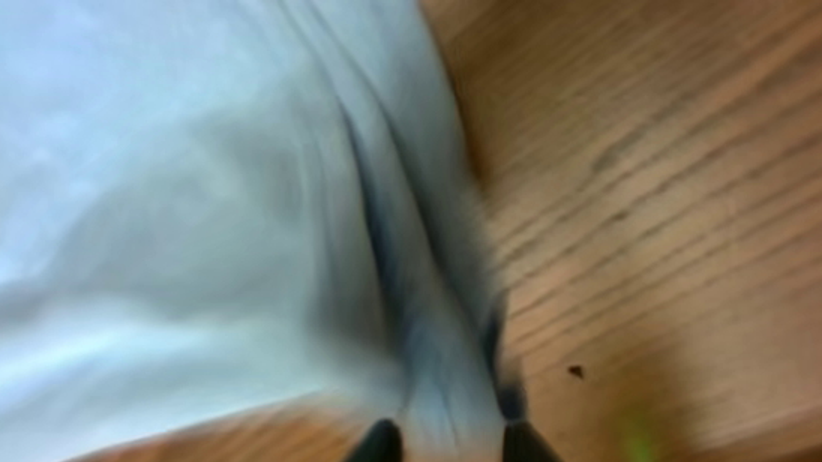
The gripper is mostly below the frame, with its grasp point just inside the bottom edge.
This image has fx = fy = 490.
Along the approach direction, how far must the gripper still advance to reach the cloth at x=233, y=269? 3.3 inches.
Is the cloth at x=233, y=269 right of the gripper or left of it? I'm going with left.
